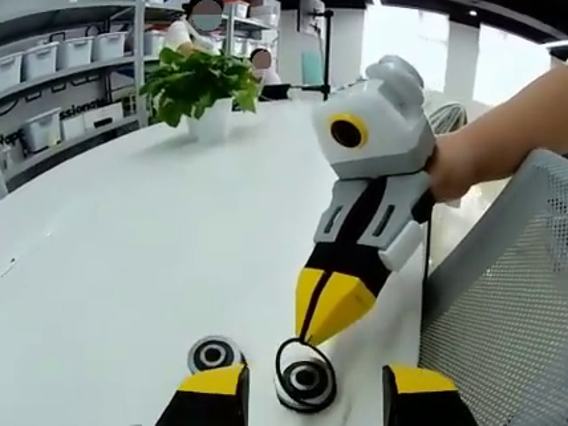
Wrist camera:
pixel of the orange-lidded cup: Orange-lidded cup not visible
distance from camera to the surface at (x=239, y=118): 46.4 inches
farther target (the surface at (x=137, y=309), the surface at (x=174, y=247)): The surface at (x=174, y=247)
